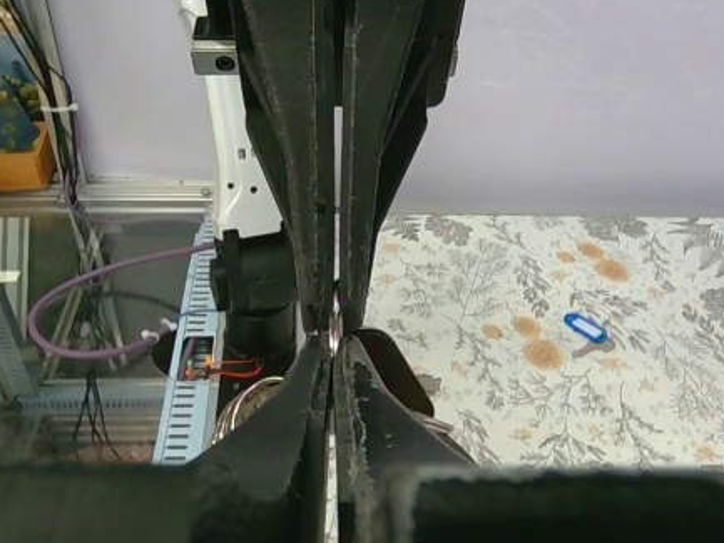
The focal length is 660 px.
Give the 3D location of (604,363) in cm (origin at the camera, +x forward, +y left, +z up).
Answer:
(66.0, -24.1, -9.2)

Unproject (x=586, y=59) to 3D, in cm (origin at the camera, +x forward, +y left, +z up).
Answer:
(80.0, -27.2, 25.8)

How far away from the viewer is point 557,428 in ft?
1.942

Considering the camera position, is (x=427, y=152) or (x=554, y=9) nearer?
(x=554, y=9)

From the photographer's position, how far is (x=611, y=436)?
590mm

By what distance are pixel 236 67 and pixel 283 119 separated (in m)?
0.064

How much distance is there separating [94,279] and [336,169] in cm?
62.2

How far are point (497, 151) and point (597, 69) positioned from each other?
155 mm

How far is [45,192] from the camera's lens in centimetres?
80.9

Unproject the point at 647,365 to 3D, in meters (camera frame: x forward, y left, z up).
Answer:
(0.663, -0.285, -0.094)

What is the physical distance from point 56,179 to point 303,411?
0.836 meters

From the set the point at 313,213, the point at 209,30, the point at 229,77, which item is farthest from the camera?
the point at 229,77

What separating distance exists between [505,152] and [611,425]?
0.405 meters

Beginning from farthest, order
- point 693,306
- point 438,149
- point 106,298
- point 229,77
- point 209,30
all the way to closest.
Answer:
1. point 438,149
2. point 693,306
3. point 106,298
4. point 229,77
5. point 209,30

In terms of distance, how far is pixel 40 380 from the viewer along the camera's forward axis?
58.9 centimetres

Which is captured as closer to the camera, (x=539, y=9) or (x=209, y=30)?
(x=209, y=30)

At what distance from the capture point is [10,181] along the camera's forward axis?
31.27 inches

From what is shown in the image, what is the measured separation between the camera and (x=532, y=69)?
2.631 ft

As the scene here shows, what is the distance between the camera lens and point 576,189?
36.24 inches

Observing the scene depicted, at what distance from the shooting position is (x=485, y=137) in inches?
33.75

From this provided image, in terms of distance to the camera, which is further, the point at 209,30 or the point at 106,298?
the point at 106,298

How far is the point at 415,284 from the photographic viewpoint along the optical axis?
0.732 metres

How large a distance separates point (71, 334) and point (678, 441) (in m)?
0.579
